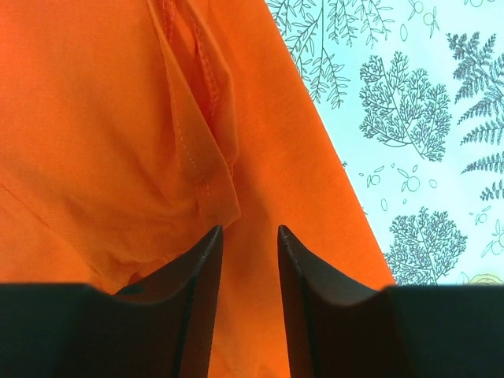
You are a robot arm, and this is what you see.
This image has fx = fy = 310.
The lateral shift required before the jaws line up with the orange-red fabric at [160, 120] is 4.4cm left.
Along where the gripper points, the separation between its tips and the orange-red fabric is 4.4cm.
